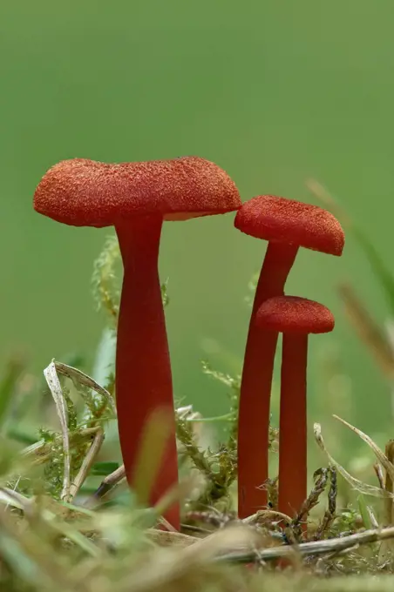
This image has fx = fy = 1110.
(1) Exceeds 4.3 centimetres in width: the red mushroom located at (x=141, y=282)?
Solution: No.
(2) I'd like the distance from the camera to the red mushroom located at (x=141, y=282). No need to be exact. Write numbers in words.
Solution: Fourteen centimetres.
(3) So how long's the curved mushroom stem located at (x=145, y=357)? No need to be exact. Write numbers in words.
Solution: Four centimetres.
